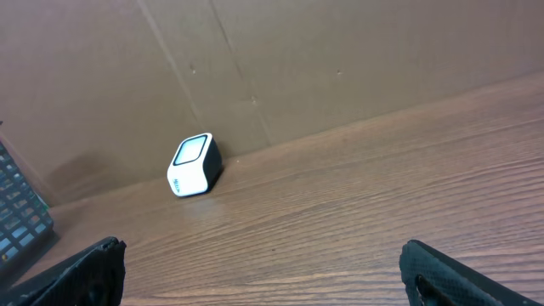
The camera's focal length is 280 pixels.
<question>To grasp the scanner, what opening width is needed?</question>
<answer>11.9 cm</answer>
